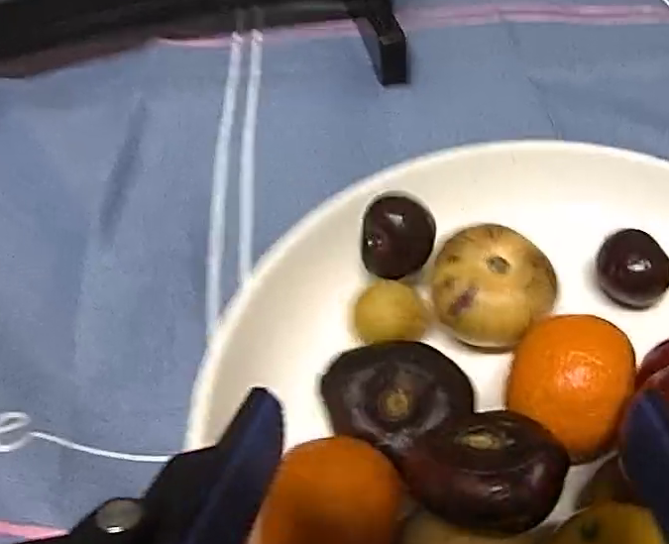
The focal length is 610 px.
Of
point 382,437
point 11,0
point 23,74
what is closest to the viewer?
point 382,437

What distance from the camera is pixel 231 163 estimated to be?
29.8cm

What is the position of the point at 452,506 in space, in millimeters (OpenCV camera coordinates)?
(27, 58, 141)

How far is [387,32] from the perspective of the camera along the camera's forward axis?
334 mm

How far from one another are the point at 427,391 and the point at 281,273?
6.5 cm

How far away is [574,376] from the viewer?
16.0cm

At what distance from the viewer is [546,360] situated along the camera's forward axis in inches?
6.49

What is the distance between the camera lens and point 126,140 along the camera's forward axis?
12.13 inches

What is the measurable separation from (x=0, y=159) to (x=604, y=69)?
1.171 feet

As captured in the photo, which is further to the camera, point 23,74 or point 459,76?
point 23,74

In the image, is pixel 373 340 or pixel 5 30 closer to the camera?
pixel 373 340

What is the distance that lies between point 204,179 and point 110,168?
51 mm

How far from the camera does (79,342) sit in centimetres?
23.1

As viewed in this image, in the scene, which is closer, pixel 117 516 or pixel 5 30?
pixel 117 516

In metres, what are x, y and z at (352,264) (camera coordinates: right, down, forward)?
(0.006, -0.003, 0.223)

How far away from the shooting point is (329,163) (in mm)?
297

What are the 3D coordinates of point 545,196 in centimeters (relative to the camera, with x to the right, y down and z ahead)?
(8.6, -3.1, 23.9)

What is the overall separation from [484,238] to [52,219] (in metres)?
0.202

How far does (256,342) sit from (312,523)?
7.1cm

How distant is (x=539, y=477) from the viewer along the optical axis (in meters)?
0.137

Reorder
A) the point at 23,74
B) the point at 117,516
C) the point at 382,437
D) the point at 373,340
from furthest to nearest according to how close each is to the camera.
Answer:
1. the point at 23,74
2. the point at 373,340
3. the point at 382,437
4. the point at 117,516

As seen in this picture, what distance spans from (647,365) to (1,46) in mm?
405

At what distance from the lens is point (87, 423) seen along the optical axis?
210 mm
